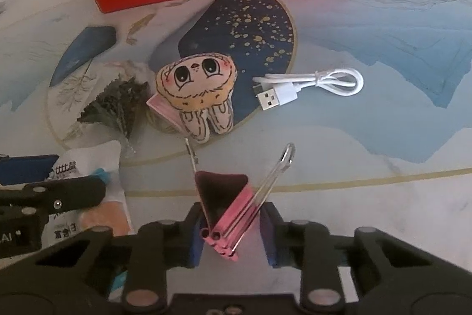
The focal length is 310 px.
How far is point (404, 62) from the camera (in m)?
0.217
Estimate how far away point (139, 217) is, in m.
0.183
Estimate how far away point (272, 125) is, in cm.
20.4
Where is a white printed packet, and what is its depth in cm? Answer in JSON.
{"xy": [99, 161], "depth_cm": 19.1}
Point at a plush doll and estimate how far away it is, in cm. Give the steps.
Pixel: (198, 84)
Edges: (186, 57), (221, 133)
Size in the image = √((221 − 186)² + (133 − 57)²) = 84 px
Physical size ≈ 5.5 cm
Distance = focal length × physical size / size in the image = 310 × 5.5 / 84 = 20.3 cm
